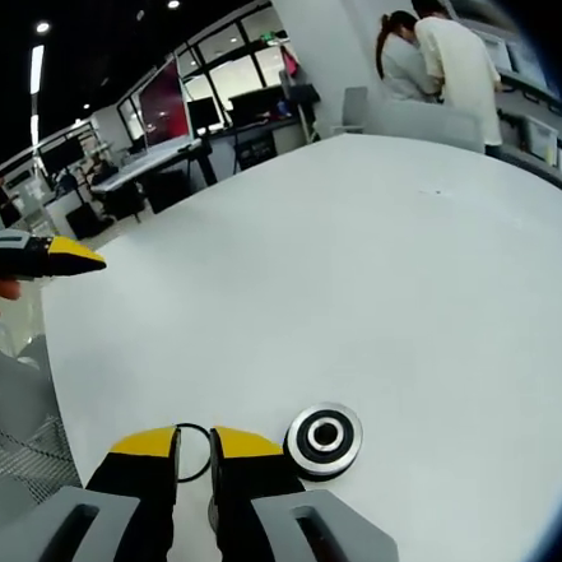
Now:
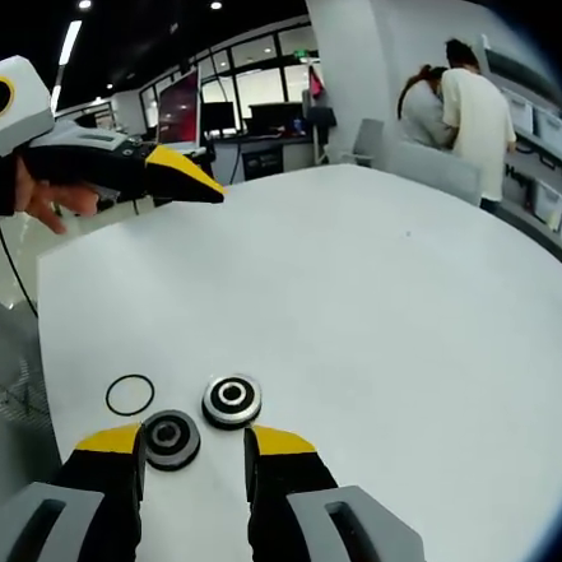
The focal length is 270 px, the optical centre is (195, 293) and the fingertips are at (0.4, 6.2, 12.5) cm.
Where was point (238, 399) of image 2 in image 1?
[335, 442]
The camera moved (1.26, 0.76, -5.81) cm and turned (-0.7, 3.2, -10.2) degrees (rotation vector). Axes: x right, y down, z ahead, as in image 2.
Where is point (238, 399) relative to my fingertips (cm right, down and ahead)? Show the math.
Match in image 1: (335, 442)
Lens distortion: too large to triangulate
Depth by eye ≈ 17.6 cm
Right of the camera ≈ 3.0 cm
Down from the camera ≈ 7.4 cm
Offset = (right, down, depth) - fingertips = (3.0, 7.4, 17.6) - (0.4, 6.2, 12.5) = (2.6, 1.2, 5.1) cm
If I closed now, would that point be between the fingertips? no
